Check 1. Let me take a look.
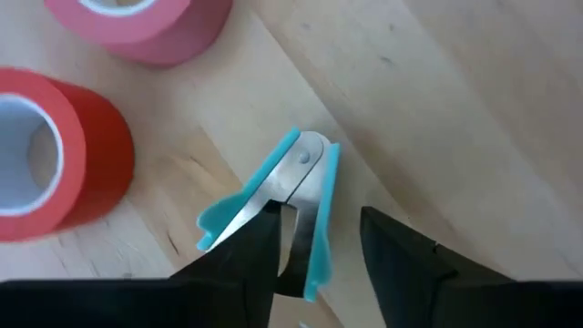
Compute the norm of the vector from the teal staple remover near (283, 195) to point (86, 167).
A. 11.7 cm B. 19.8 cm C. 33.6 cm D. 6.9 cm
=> D
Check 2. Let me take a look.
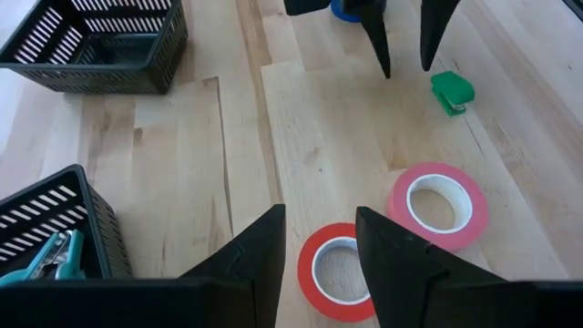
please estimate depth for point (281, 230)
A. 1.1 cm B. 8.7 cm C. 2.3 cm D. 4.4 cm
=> B
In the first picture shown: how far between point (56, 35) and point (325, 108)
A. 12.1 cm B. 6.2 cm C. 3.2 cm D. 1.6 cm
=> A
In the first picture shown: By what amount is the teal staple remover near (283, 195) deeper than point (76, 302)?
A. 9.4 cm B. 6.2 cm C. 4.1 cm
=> B
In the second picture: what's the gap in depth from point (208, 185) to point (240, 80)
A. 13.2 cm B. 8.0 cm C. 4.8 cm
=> C
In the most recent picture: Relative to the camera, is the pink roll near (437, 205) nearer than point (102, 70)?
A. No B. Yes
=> B
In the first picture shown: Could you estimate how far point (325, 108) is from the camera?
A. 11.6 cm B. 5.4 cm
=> A
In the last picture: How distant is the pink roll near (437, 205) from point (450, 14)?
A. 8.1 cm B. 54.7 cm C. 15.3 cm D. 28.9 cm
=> C
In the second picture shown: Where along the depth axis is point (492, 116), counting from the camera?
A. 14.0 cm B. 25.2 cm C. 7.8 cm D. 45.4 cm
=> B
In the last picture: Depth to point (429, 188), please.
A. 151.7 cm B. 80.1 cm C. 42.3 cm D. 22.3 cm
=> D
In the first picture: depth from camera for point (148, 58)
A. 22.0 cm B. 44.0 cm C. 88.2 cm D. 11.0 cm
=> D
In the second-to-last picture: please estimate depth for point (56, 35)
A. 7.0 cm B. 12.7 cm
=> B
